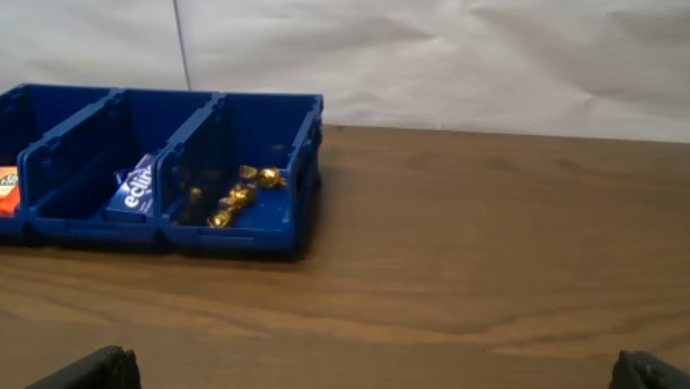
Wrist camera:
**Assess if the spot at 245,53 is at a larger distance from the camera than the spot at 422,278. Answer in JSON.**
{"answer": true}

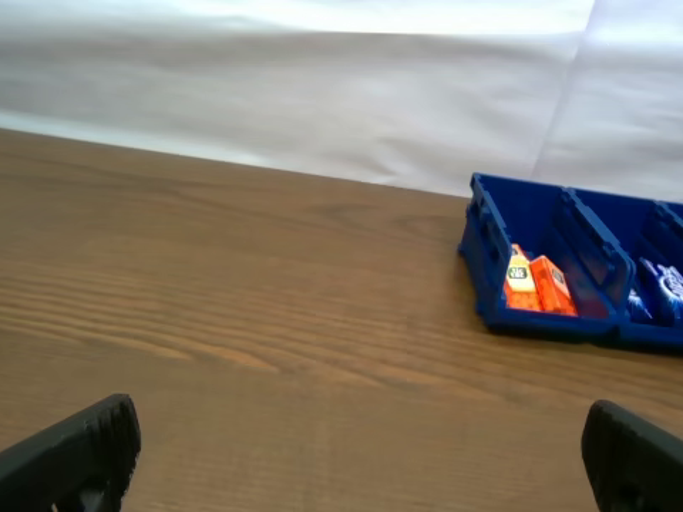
**Assess if the spot at 615,427 is at a larger distance from the camera than the spot at 332,462. Answer in JSON.**
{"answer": false}

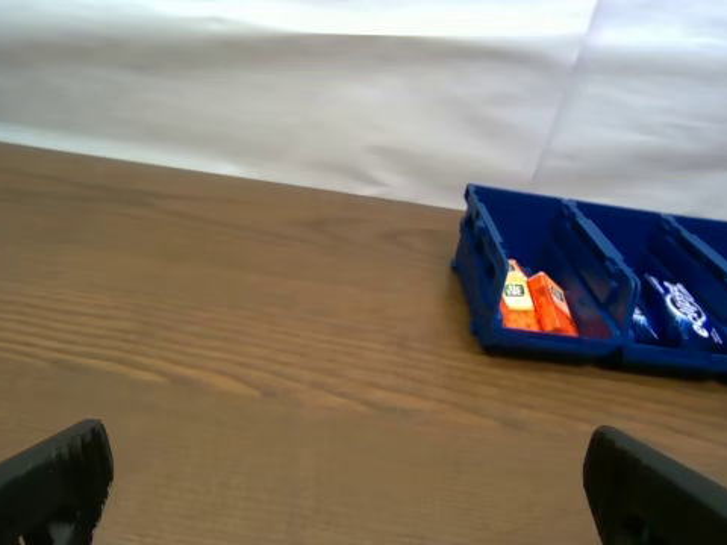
**Assess if the spot at 449,137 is at a larger distance from the camera than the spot at 271,470. Answer in JSON.**
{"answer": true}

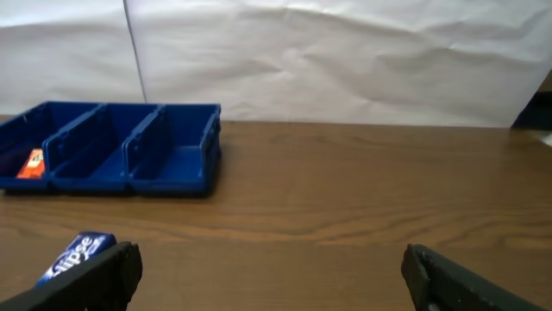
**Assess if the spot at 23,41 is at a larger distance from the camera than the spot at 398,199. Answer in JSON.**
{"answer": true}

